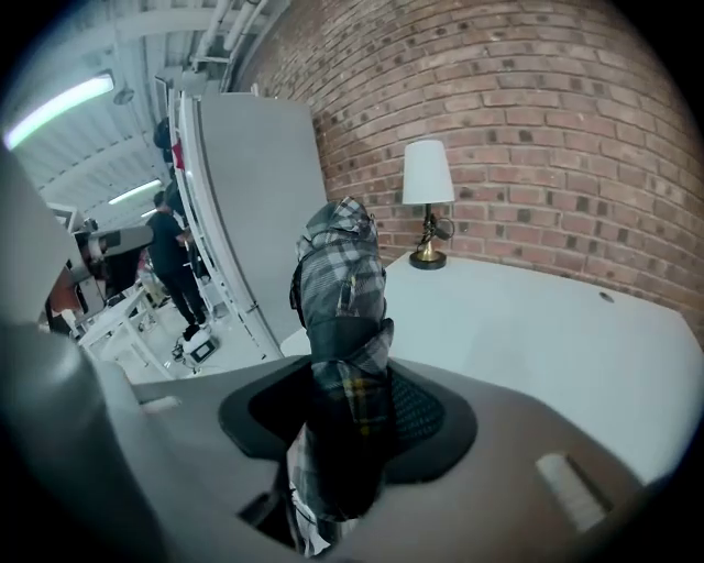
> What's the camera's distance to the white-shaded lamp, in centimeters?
39.4 cm
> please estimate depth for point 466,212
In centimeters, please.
46.1 cm
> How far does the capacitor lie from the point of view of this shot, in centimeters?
not found
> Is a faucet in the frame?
no
